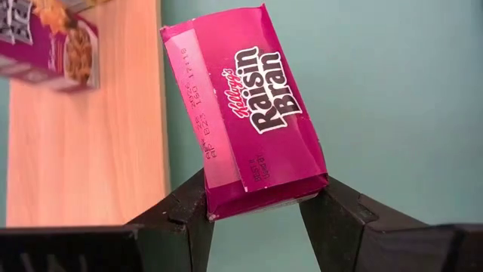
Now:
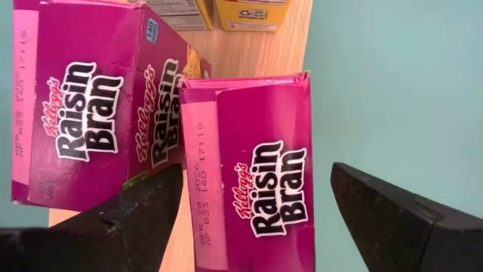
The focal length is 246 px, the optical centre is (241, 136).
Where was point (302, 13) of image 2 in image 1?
out of view
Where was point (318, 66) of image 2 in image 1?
[190, 14]
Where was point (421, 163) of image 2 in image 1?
[295, 57]
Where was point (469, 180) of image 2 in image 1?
[345, 58]
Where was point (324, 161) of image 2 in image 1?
hidden
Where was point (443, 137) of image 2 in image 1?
[306, 30]
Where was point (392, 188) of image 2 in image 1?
on the gripper
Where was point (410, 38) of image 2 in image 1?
out of view
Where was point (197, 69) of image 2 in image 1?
[57, 8]
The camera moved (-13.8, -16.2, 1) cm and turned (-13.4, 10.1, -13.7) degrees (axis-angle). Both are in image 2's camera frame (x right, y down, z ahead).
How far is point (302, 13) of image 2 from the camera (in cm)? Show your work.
In image 1: out of view, so can't triangulate
Depth by eye ≈ 18.5 cm
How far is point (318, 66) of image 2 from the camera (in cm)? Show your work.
In image 1: (190, 14)
Lens distortion: small
Without the rotation = (190, 14) rotated by (13.4, -10.1, 13.7) degrees = (175, -94)
Parallax in y = -94 − 66 = -160 px
Pixels from centre = -94 − 136 = -230 px
Depth = (focal length × move down − pixels from centre × move ahead) / parallax = (246 × (-16.2) − (-230) × 1) / (-160) = (-3985.2 − (-230)) / (-160) = -3755.2 / (-160) = 23.5 cm
